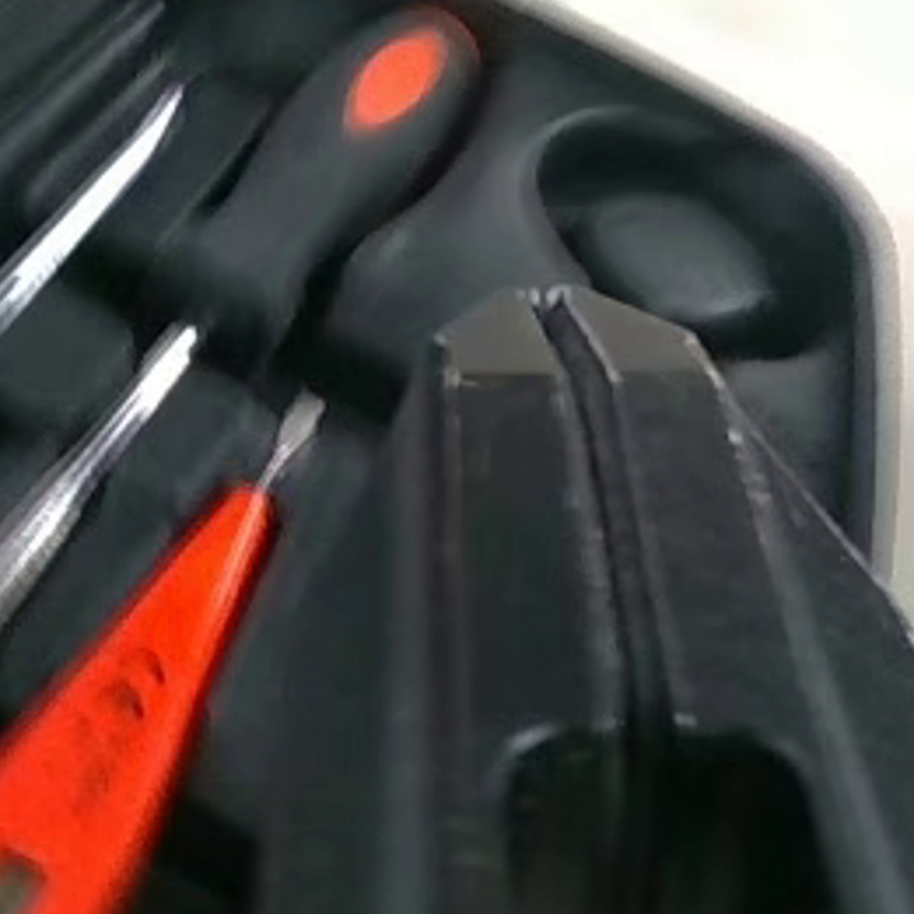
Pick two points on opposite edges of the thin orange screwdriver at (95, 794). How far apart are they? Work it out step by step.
Real size ≈ 1.8 cm
Endpoints: (9, 733), (152, 834)
Size in pixels = sqrt((152 - 9)^2 + (834 - 733)^2) = 175 px
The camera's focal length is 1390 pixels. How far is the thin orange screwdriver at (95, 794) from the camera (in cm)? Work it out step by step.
Depth = focal length * real size / size in pixels = 1390 * 1.8 / 175 = 14.3 cm
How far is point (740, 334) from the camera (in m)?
0.23
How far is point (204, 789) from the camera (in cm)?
14.3
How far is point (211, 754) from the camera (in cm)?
14.6
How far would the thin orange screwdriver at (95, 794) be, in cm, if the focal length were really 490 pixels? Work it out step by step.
Depth = focal length * real size / size in pixels = 490 * 1.8 / 175 = 5.0 cm
